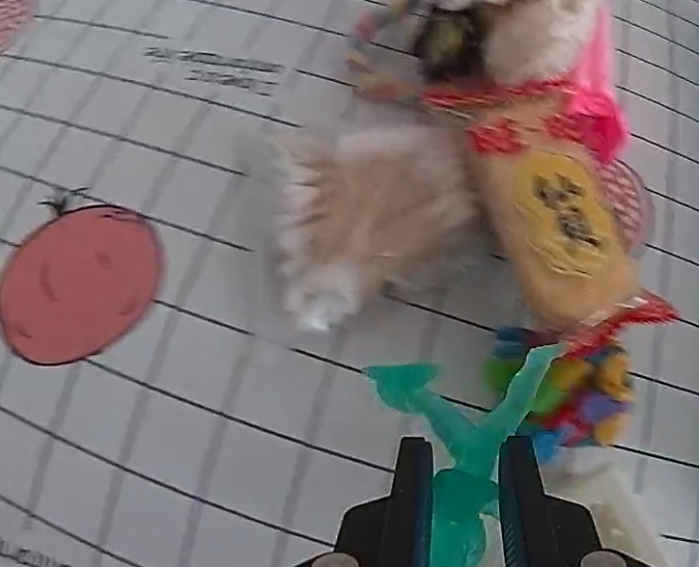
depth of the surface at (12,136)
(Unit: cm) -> roughly 23.2 centimetres
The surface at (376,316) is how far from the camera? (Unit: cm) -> roughly 20.8 centimetres
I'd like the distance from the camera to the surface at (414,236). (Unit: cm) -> roughly 19.1 centimetres
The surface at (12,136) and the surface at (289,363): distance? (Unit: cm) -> roughly 16.6 centimetres
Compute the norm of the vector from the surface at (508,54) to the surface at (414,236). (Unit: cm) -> roughly 7.6 centimetres
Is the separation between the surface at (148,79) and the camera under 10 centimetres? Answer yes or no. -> no
